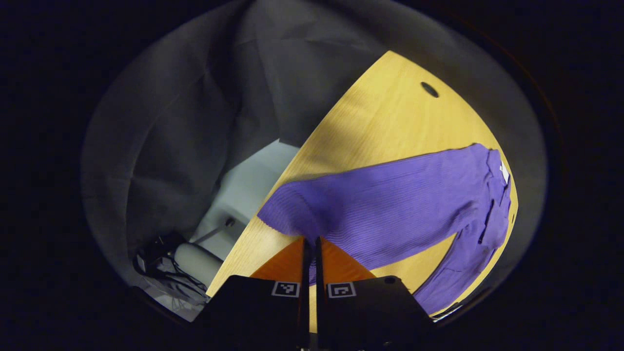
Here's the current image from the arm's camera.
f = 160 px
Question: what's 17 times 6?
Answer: 102

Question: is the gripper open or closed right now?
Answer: The gripper looks closed or very nearly closed.

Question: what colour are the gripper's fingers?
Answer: Orange

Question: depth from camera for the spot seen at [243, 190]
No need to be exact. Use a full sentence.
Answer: The distance from the camera to the spot seen at [243, 190] is 71cm.

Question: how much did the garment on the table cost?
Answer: Can't tell from a photo

